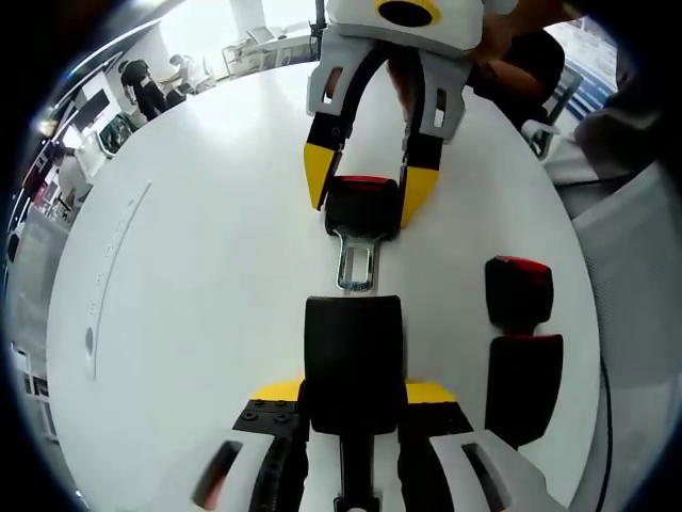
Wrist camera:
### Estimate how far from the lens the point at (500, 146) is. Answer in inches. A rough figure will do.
about 8 inches

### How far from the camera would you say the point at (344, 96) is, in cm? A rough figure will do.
about 11 centimetres

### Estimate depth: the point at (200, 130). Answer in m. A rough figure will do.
about 0.26 metres

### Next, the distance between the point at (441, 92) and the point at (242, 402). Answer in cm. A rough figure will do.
about 24 centimetres

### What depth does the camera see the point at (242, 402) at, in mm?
about 119 millimetres

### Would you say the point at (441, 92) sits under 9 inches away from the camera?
yep

